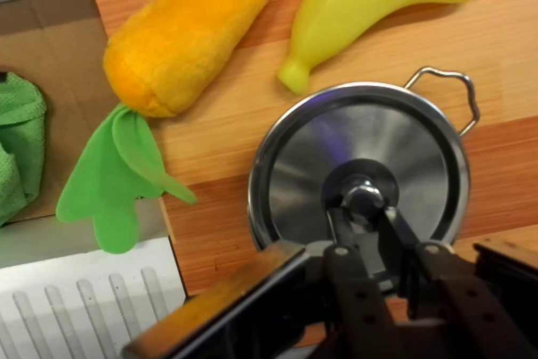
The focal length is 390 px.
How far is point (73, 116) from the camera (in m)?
0.282
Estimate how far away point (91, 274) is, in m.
0.217
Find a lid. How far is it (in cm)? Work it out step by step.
Pixel: (365, 132)
Edges: (253, 167), (466, 160)
Size in pixels = √((466 − 253)² + (167 − 160)²) = 213 px
Physical size ≈ 9.5 cm
Distance from the camera = focal length × physical size / size in pixels = 390 × 9.5 / 213 = 17.4 cm
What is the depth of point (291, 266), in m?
0.116
